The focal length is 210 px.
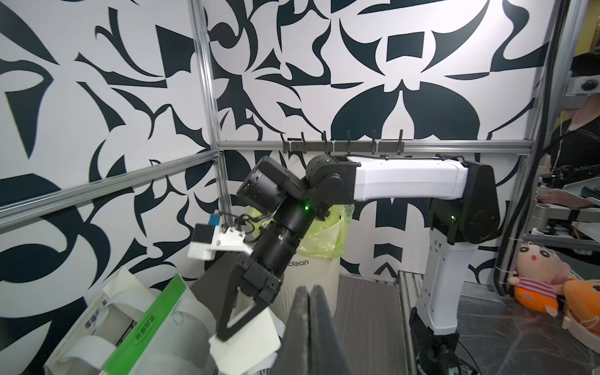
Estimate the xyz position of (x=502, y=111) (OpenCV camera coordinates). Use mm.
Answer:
(524, -172, 559)

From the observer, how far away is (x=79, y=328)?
321mm

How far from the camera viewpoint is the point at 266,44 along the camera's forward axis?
70.1 cm

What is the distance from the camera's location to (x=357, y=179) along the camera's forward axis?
29.9 cm

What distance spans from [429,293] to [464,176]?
0.229m

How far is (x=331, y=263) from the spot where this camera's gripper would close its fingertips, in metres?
0.466

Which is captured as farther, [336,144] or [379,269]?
[379,269]

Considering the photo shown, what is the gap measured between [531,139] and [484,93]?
16.2 centimetres

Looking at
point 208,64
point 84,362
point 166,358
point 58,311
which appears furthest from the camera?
point 208,64

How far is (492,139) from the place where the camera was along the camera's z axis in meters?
0.582

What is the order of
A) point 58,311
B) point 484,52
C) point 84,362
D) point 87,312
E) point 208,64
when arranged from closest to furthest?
point 84,362 < point 87,312 < point 58,311 < point 484,52 < point 208,64

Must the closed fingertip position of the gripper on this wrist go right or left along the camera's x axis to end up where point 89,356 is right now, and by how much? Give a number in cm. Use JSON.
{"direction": "left", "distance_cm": 28.2}

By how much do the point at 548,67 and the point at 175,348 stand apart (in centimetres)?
93.7

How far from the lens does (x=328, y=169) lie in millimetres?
289

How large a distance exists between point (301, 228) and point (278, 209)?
42mm

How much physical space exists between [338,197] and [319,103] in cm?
48.8

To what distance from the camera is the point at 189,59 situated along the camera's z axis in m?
0.733

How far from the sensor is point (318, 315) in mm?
75

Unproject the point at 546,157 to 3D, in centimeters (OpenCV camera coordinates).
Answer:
(60.5, -5.3, 52.5)

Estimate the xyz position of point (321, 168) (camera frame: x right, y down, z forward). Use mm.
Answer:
(21, -15, 289)

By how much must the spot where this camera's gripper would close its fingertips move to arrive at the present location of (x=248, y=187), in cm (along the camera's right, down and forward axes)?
(-7.8, -4.2, 18.8)

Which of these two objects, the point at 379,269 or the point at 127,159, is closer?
the point at 127,159

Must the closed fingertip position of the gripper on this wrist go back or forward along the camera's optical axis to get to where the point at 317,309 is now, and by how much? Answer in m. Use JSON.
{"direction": "back", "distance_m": 0.018}

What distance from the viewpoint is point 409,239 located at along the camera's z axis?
2.397ft

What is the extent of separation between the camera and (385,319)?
0.605 meters

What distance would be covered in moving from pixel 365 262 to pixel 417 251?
0.607 feet
